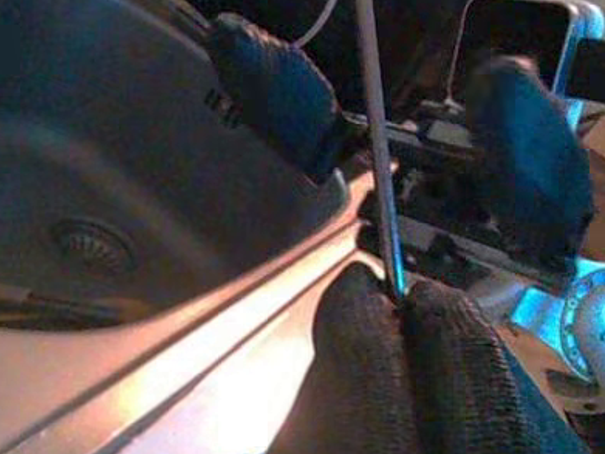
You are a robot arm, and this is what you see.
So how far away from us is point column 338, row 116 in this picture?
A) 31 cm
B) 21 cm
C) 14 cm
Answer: B)
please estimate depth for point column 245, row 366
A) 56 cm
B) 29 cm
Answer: B)
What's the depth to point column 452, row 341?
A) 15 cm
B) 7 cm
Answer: B)
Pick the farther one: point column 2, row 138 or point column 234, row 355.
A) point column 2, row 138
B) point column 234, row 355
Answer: A)
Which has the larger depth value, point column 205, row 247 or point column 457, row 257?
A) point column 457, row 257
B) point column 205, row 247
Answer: B)
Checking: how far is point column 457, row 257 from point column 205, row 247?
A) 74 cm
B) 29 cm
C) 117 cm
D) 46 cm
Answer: D)
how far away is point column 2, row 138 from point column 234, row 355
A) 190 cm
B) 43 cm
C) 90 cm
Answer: B)
